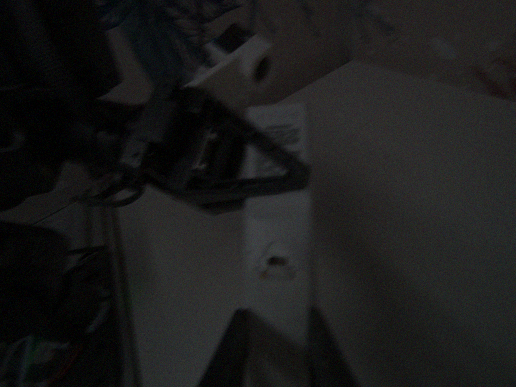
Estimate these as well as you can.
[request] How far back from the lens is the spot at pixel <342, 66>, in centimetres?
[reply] approximately 63.5 cm
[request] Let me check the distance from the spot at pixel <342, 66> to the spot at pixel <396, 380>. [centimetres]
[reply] approximately 67.2 cm
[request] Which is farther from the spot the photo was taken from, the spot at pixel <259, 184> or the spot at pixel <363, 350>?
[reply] the spot at pixel <363, 350>
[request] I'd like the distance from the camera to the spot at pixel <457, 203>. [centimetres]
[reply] approximately 29.1 cm
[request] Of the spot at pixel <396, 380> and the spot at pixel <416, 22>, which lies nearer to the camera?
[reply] the spot at pixel <396, 380>
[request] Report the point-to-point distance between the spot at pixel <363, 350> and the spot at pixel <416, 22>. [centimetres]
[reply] approximately 63.3 cm
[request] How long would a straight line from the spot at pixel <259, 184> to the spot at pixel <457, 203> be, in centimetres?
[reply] approximately 30.3 cm
